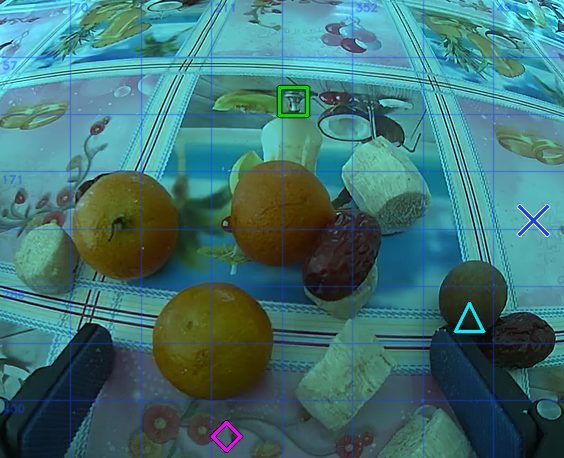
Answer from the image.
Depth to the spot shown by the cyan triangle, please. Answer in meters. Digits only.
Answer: 0.11
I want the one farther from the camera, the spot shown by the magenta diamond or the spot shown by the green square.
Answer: spot shown by the green square
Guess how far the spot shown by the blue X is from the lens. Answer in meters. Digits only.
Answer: 0.14
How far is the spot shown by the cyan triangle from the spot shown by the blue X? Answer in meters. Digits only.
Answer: 0.07
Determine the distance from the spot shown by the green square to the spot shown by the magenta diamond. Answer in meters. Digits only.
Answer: 0.15
